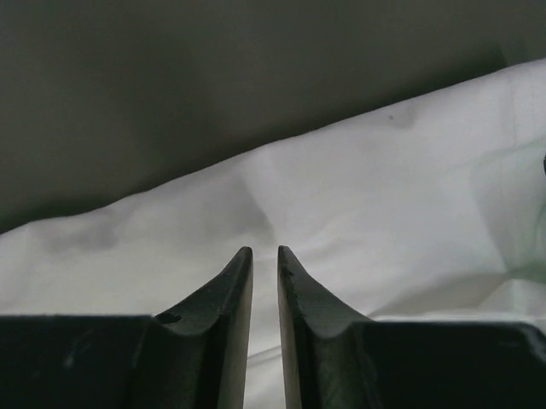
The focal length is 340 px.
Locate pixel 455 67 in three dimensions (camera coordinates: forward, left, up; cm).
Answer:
(14.7, -8.1, 6.2)

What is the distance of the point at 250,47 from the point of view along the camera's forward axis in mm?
141

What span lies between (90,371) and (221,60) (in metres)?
0.137

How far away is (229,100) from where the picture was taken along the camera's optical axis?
0.483ft

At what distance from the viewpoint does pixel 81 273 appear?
16.8cm

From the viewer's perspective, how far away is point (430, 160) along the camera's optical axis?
15.5 cm

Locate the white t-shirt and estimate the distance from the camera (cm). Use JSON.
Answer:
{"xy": [341, 213], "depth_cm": 16.3}

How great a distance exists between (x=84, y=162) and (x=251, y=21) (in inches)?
3.84

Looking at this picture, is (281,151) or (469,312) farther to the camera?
(469,312)

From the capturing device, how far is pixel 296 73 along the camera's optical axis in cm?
14.5

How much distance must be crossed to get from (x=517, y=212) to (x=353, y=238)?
0.083 m

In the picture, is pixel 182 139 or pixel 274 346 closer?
pixel 182 139

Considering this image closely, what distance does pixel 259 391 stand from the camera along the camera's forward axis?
0.191 metres

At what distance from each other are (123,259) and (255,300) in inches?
2.76

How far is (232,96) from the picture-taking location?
14.7 centimetres

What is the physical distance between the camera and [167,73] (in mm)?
143

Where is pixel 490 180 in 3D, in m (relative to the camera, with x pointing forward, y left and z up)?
(0.160, -0.105, 0.013)
